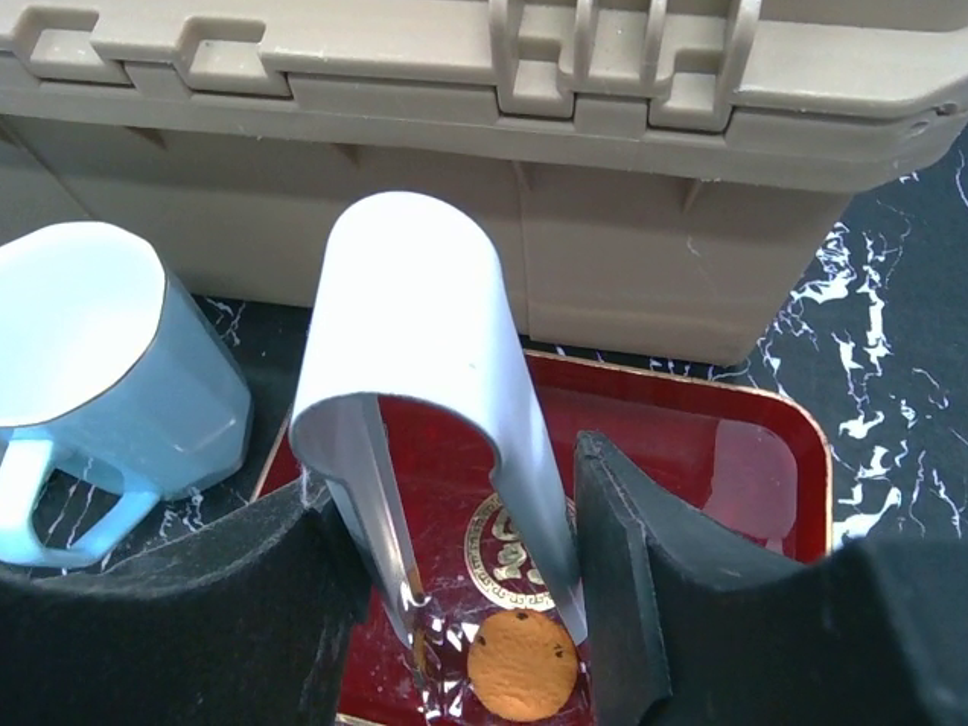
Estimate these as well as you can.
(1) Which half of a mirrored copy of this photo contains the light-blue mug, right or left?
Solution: right
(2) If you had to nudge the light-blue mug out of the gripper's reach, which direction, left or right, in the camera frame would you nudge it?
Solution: left
